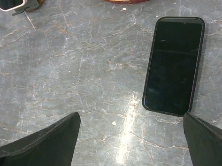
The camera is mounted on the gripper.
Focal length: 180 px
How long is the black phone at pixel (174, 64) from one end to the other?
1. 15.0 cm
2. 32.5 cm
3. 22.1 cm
1

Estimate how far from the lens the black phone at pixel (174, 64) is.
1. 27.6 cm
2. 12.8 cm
1

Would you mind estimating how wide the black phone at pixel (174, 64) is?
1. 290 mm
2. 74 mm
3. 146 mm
2

